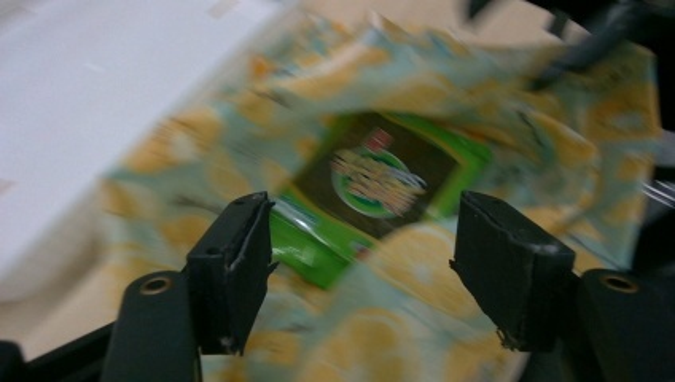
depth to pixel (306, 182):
0.22 meters
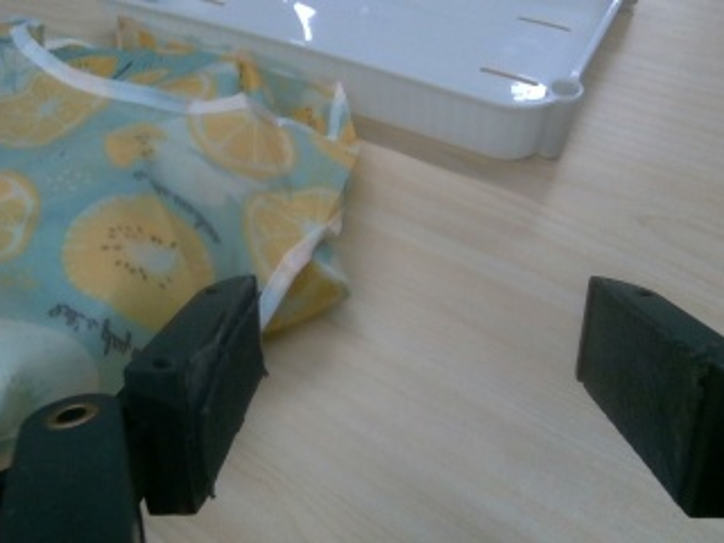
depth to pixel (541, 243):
0.22 meters
